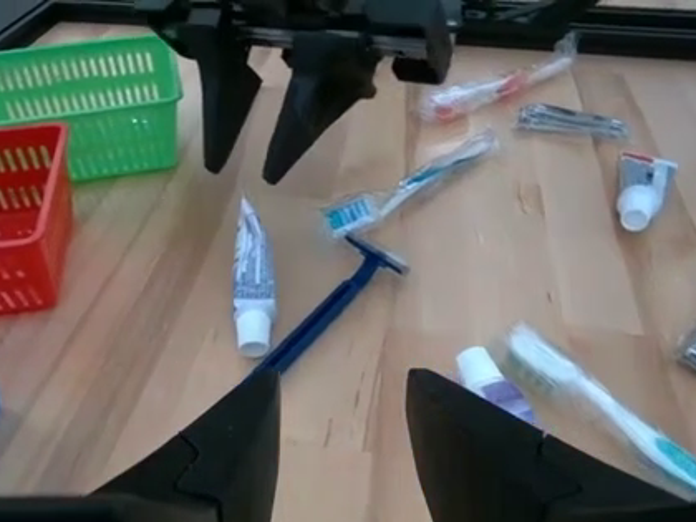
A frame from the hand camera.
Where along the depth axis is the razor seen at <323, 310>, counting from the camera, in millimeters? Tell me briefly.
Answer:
About 286 millimetres.
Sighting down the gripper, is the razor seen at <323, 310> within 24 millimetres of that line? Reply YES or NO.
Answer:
NO
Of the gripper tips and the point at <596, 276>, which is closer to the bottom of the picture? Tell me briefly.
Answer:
The gripper tips are nearer the bottom of the picture than the point at <596, 276>.
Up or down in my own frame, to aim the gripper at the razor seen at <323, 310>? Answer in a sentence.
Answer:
The gripper should go down.
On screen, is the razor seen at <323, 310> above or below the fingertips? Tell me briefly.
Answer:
The razor seen at <323, 310> appears above the fingertips in the image.
